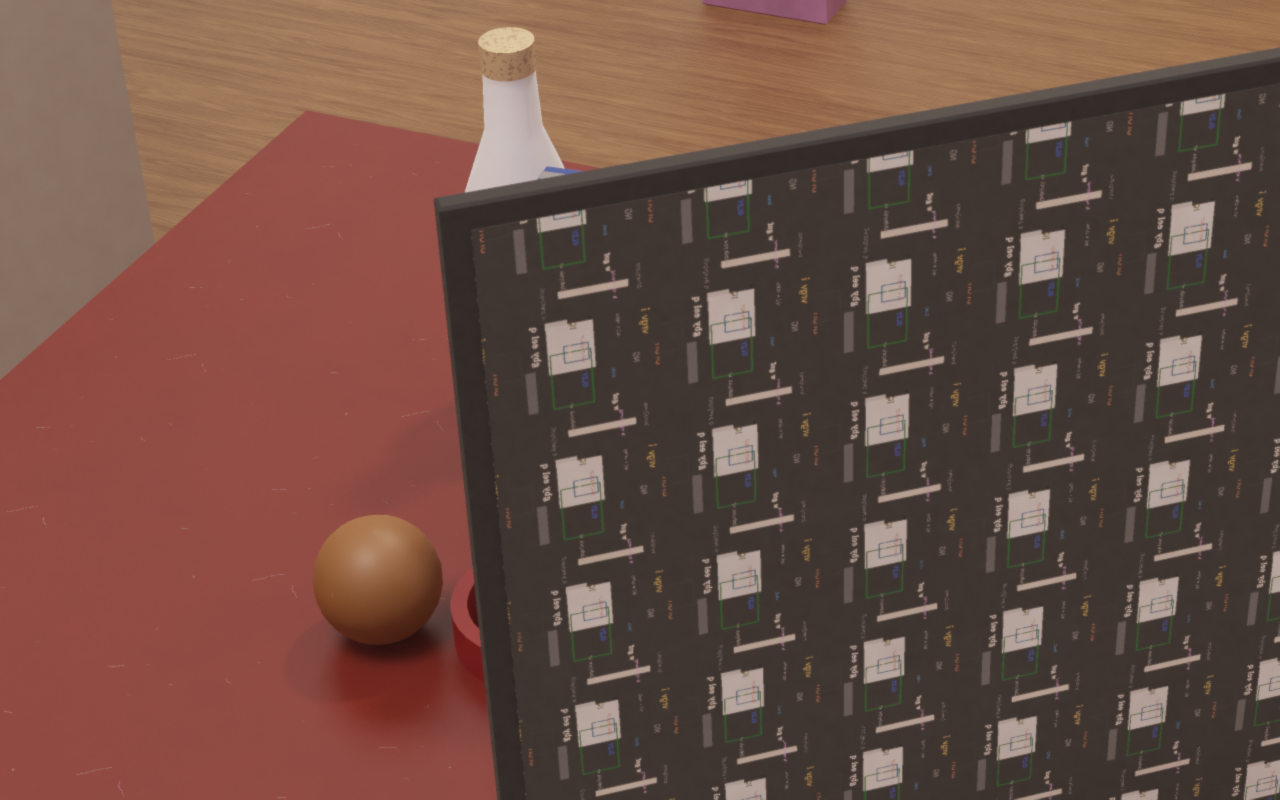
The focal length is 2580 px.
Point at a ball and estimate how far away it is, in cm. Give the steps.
Position in the image: (377, 579)
Endpoints: (313, 580), (442, 580)
Apparent size = 442 - 313 = 129 px
Real size ≈ 6.5 cm
Depth = focal length × real size / apparent size = 2580 × 6.5 / 129 = 130.0 cm
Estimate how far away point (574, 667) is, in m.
0.878
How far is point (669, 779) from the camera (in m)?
0.919
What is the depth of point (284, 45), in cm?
383.1
